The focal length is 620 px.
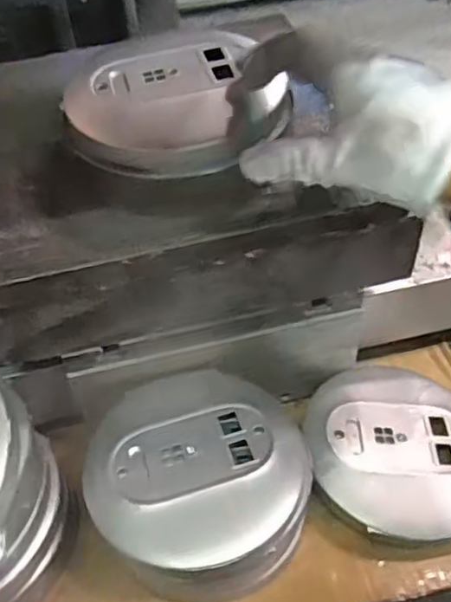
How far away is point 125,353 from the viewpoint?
41.7 centimetres

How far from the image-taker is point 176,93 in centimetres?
36.2

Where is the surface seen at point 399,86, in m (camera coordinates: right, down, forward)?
(0.083, -0.103, 0.295)

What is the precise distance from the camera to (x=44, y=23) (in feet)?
2.403

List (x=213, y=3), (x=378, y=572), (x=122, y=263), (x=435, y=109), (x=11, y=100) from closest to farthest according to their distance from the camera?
(x=435, y=109) < (x=122, y=263) < (x=378, y=572) < (x=11, y=100) < (x=213, y=3)

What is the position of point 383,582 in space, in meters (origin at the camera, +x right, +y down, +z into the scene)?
(0.101, 0.180, 0.402)

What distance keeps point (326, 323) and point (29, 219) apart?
0.218m

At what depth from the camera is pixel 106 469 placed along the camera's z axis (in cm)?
38.0

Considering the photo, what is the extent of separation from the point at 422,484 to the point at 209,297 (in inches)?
7.59

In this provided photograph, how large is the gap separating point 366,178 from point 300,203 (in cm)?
6.3

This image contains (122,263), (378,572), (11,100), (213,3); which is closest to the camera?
(122,263)

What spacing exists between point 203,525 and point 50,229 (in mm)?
192

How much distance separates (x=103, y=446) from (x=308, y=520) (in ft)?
0.498

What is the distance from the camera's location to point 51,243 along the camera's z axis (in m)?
0.350

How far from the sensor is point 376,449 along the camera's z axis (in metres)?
0.440

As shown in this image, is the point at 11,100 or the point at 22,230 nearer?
the point at 22,230

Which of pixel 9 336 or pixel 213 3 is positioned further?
pixel 213 3

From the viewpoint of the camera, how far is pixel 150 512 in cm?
35.9

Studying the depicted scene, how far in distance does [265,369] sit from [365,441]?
3.52 inches

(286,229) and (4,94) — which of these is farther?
(4,94)

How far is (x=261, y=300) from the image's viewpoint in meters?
0.411

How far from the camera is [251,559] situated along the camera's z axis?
357 mm

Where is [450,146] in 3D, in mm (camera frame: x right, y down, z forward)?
(105, -72, 288)
